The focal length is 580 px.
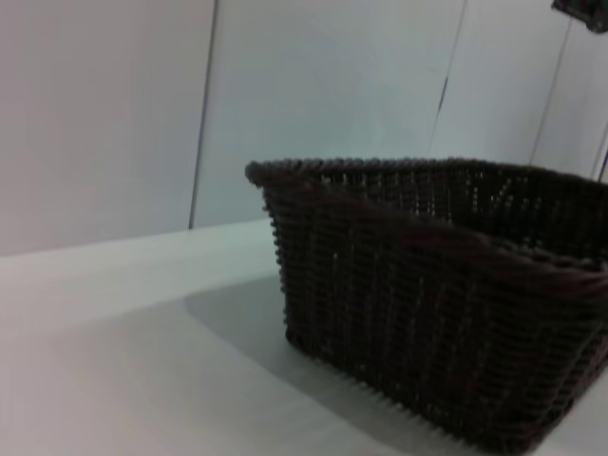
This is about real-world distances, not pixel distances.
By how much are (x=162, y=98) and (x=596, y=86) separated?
0.963m

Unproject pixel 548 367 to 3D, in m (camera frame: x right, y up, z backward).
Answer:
(0.132, -0.072, -0.307)

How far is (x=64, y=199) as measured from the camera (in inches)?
19.35

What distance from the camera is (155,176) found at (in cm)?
54.6

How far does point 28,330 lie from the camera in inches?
14.94

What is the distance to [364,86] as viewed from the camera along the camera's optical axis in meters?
0.687

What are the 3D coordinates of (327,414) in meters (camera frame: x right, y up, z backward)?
(0.018, -0.111, -0.349)

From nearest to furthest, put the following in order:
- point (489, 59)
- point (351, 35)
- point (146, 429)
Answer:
1. point (146, 429)
2. point (351, 35)
3. point (489, 59)

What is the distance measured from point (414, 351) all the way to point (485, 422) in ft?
0.178

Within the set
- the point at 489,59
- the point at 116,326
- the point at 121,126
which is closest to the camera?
the point at 116,326

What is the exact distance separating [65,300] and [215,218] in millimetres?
215

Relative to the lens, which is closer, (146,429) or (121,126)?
(146,429)

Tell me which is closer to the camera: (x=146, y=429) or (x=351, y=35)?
(x=146, y=429)

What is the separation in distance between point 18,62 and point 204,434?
11.83 inches

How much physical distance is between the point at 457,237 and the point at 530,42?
0.750 metres

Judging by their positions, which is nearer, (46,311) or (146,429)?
(146,429)

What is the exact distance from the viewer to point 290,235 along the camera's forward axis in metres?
0.371

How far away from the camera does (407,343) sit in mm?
349

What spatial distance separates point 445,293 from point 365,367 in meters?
0.095

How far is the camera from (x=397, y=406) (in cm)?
37.1

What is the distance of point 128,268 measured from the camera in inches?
19.56

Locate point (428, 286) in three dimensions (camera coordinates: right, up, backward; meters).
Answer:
(0.072, -0.031, -0.318)

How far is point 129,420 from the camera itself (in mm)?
313
